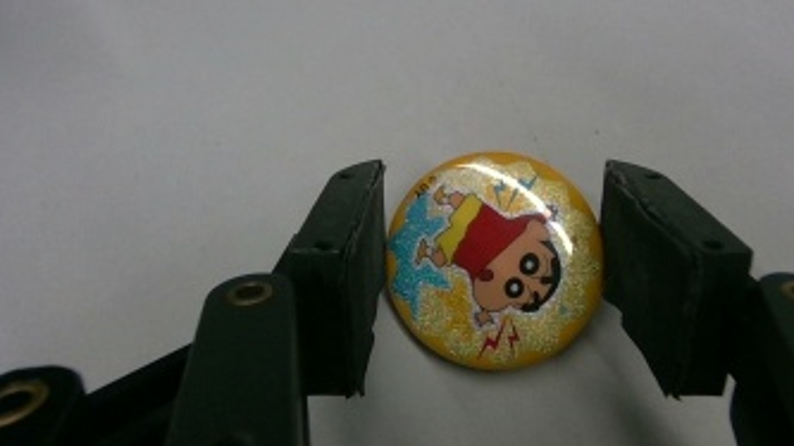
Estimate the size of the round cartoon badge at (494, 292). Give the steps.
Real size: about 3.8 cm
Edge pixels: (494, 153), (494, 368)
Size in pixels = 368 - 153 = 215 px
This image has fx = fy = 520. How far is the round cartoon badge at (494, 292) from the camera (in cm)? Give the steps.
Distance from the camera = focal length * real size / size in pixels = 520 * 3.8 / 215 = 9.2 cm
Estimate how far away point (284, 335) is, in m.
0.057
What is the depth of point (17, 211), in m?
0.121
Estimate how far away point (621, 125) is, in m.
0.131
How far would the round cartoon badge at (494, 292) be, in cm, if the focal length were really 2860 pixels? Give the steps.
Distance from the camera = focal length * real size / size in pixels = 2860 * 3.8 / 215 = 50.5 cm
